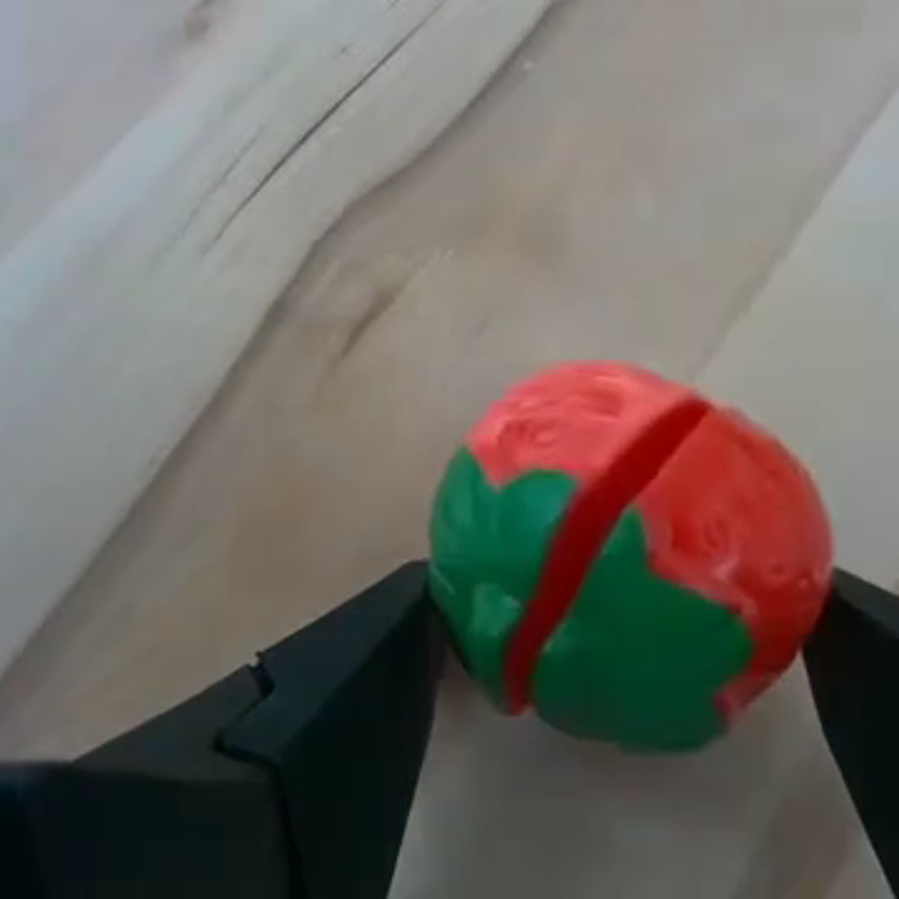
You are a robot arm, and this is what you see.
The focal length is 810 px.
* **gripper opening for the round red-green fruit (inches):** 1.7
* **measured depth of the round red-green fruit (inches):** 3.1
